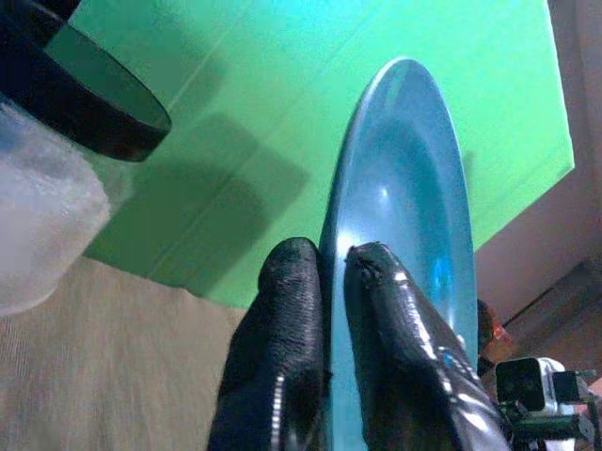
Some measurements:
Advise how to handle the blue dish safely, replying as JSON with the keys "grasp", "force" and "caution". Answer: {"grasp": "pinch the rim between both fingers", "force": "firm but gentle", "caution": "the glossy surface may slip, so move slowly and keep it clear of nearby objects"}
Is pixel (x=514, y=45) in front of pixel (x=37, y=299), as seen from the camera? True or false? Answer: False
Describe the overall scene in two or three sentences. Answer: A dark two-fingered gripper is holding a shiny blue plate by its rim. Behind it is a bright green flat surface next to a brownish-grey one, with a translucent container and a black rounded object at the left. Some dark and pale equipment is partly visible at the lower right.
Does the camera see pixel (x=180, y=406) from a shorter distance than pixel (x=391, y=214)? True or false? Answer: False
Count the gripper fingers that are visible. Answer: Two fingers
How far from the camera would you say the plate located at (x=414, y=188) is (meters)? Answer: The depth at the plate located at (x=414, y=188) is 0.204 meters.
